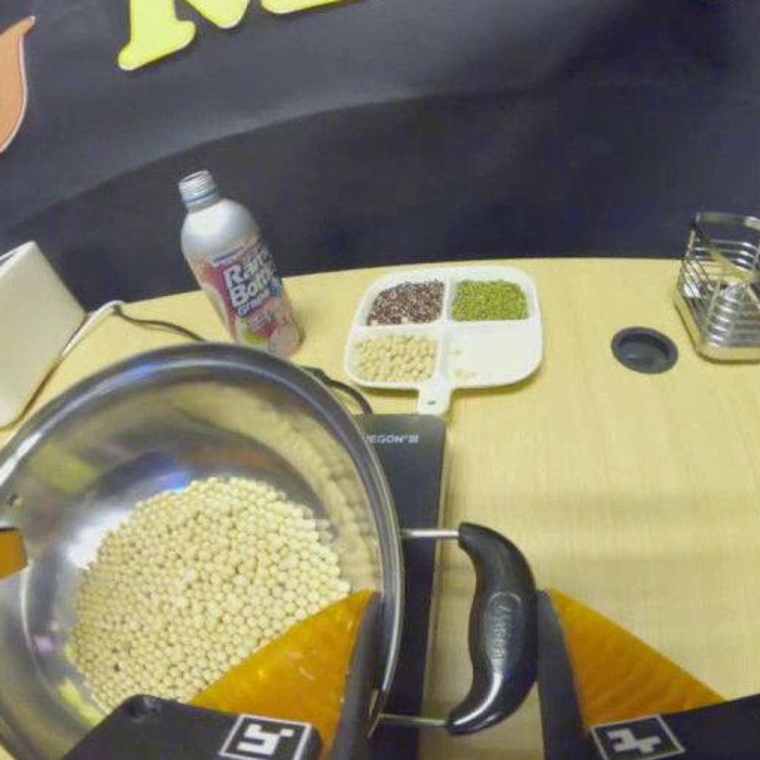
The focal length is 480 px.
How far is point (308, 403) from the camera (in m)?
0.201
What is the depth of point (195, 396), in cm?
23.3
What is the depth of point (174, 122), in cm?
42.0
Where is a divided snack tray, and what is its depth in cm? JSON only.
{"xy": [487, 353], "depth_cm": 36.6}
